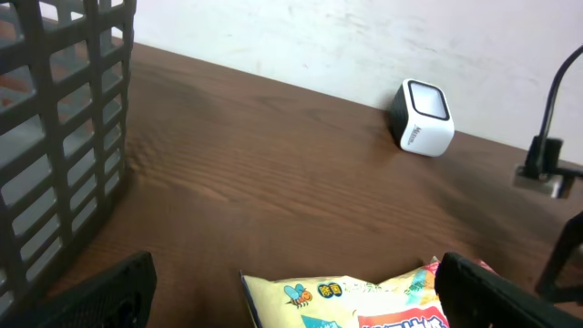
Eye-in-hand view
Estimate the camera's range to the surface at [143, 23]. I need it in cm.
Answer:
Approx. 52.2 centimeters
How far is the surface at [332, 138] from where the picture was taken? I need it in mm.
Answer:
Approx. 468 millimeters
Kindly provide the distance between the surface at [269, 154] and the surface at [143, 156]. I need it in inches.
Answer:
Approx. 5.8 inches
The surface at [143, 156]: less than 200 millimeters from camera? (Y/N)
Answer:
N
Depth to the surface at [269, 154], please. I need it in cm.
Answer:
Approx. 38.9 centimeters
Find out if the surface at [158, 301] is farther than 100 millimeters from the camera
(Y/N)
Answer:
Y
